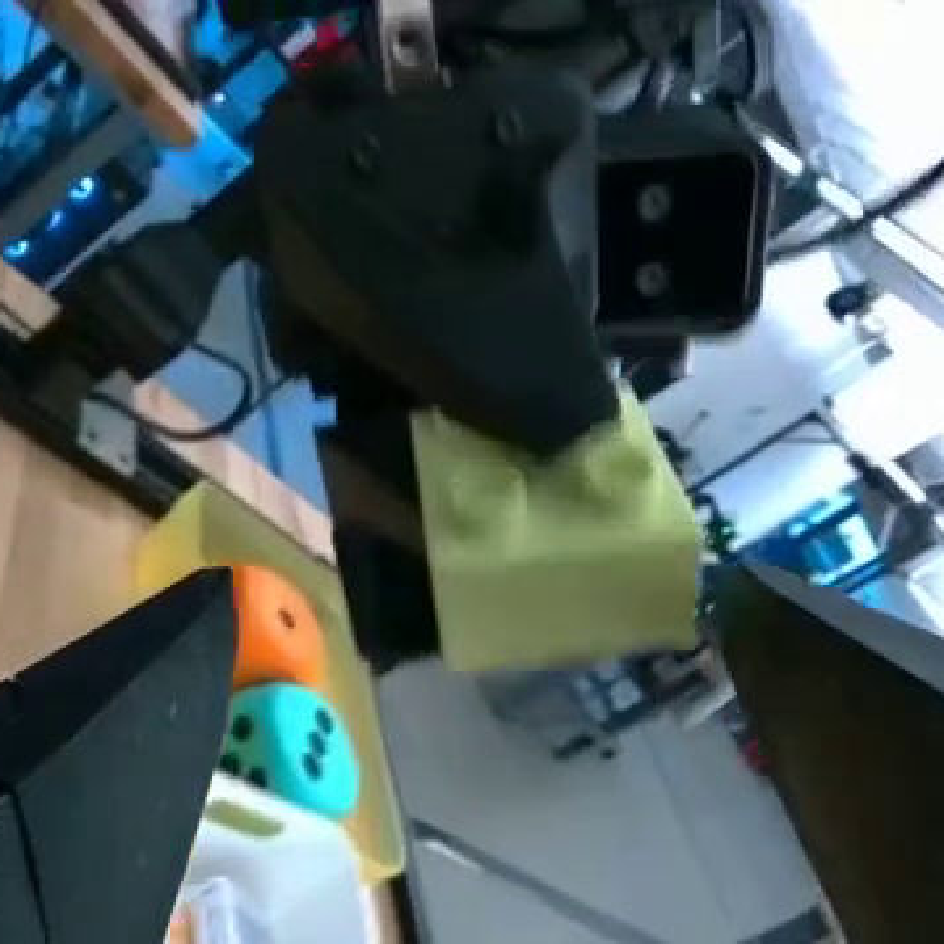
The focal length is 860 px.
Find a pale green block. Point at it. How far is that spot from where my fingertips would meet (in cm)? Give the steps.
Where the fingertips would meet: at (501, 614), depth ≈ 10.9 cm
Pale green block: at (565, 536), depth ≈ 9.7 cm
Ahead = object depth - fingertip depth = 9.7 - 10.9 = -1.2 cm
Right of the fingertips ≈ 0.6 cm
Down from the fingertips ≈ -1.1 cm
Straight-line distance = √(ahead² + right² + down²) = √((-1.2)² + 0.6² + (-1.1)²) = 1.7 cm
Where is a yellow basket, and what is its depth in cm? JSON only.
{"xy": [208, 533], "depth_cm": 60.7}
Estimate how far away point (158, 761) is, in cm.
8.0
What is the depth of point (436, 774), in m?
2.810
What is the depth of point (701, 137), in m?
0.190
